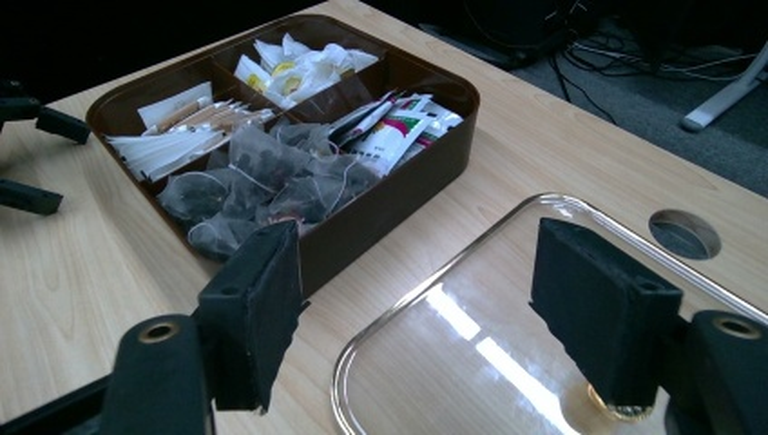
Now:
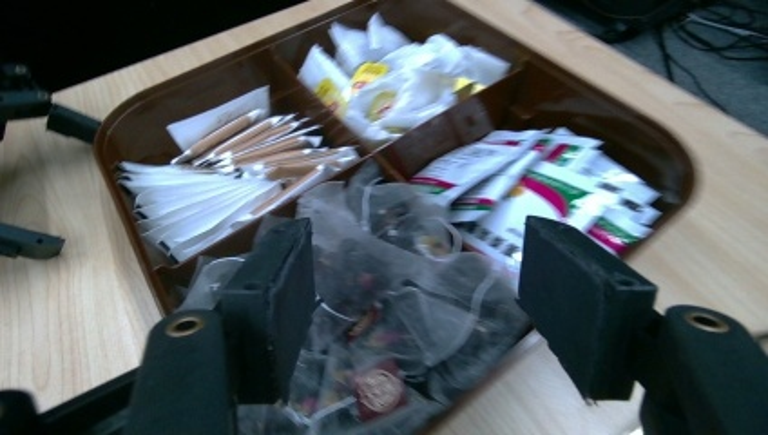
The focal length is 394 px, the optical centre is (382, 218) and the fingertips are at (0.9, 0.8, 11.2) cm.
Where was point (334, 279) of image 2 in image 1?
[257, 171]
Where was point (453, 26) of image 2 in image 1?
[345, 39]
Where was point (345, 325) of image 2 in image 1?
[266, 195]
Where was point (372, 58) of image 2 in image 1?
[285, 61]
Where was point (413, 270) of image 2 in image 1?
[307, 163]
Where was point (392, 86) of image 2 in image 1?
[297, 74]
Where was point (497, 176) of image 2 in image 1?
[365, 117]
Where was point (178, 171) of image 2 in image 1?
[147, 136]
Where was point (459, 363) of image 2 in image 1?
[335, 207]
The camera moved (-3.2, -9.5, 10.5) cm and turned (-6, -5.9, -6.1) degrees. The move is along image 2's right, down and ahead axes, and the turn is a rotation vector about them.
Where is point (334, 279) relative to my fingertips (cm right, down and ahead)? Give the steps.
In image 1: (257, 171)
Lens distortion: small
With the camera's turn undone = (257, 171) rotated by (6, 5.9, 6.1) degrees = (306, 119)
Parallax in y = 119 - 279 = -160 px
Pixels from centre = 119 - 218 = -99 px
Depth = (focal length * move down - pixels from centre * move ahead) / parallax = (394 * (-9.5) - (-99) * 10.5) / (-160) = (-3743 - (-1039.5)) / (-160) = -2703.5 / (-160) = 16.9 cm
Right of the camera = (x - centre x) * depth / focal length = (334 - 382) * 16.9 / 394 = -2.1 cm
Down from the camera = (y - centre y) * depth / focal length = (279 - 218) * 16.9 / 394 = 2.6 cm
From the fingertips = (right, down, depth) - fingertips = (-2.1, 2.6, 16.9) - (0.9, 0.8, 11.2) = (-3.0, 1.8, 5.7) cm
Is that point where the fingertips would close? no
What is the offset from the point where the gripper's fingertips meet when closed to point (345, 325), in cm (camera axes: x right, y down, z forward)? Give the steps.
In image 1: (266, 195)
Lens distortion: small
With the camera's turn undone = (266, 195) rotated by (6, 5.9, 6.1) degrees = (313, 144)
Parallax in y = 144 - 325 = -181 px
Pixels from centre = 144 - 218 = -74 px
Depth = (focal length * move down - pixels from centre * move ahead) / parallax = (394 * (-9.5) - (-74) * 10.5) / (-181) = (-3743 - (-777)) / (-181) = -2966 / (-181) = 16.4 cm
Right of the camera = (x - centre x) * depth / focal length = (345 - 382) * 16.4 / 394 = -1.5 cm
Down from the camera = (y - centre y) * depth / focal length = (325 - 218) * 16.4 / 394 = 4.5 cm
From the fingertips = (right, down, depth) - fingertips = (-1.5, 4.5, 16.4) - (0.9, 0.8, 11.2) = (-2.4, 3.7, 5.2) cm
Is that point where the fingertips would close? no
